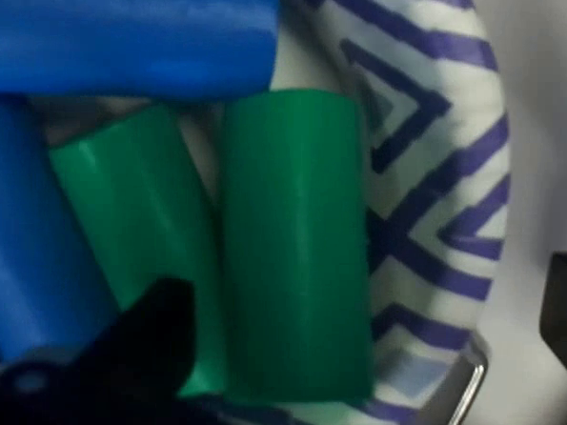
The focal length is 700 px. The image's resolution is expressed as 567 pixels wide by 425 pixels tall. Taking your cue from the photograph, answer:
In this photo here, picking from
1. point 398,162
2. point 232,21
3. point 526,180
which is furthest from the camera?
point 526,180

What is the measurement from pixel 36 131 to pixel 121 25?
3.3 cm

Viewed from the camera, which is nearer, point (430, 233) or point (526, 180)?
point (430, 233)

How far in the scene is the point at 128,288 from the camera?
0.147 metres

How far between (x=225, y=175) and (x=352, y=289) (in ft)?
0.116

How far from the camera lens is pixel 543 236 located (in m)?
0.181

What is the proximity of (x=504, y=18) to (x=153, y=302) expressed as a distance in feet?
0.343

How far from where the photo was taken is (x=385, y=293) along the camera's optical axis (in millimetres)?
157

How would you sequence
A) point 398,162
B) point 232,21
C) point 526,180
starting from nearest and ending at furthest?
point 232,21 → point 398,162 → point 526,180

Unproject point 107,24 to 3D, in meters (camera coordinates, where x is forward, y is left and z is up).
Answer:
(0.128, 0.033, 0.035)

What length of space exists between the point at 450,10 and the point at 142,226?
73 mm

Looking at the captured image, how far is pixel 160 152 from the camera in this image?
0.144 meters

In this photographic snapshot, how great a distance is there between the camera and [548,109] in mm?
173

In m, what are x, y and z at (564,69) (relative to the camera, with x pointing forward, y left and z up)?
(0.171, -0.066, 0.034)

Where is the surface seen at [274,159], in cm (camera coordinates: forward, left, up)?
(13.8, 0.2, 1.0)

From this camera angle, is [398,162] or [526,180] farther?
[526,180]

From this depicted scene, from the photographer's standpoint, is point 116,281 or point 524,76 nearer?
point 116,281

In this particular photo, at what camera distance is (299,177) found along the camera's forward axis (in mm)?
139

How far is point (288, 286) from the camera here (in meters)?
0.142

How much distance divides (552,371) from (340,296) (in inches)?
3.08

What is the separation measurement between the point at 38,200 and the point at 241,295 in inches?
1.83

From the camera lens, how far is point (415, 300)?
15.0cm

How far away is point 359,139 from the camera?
148 millimetres
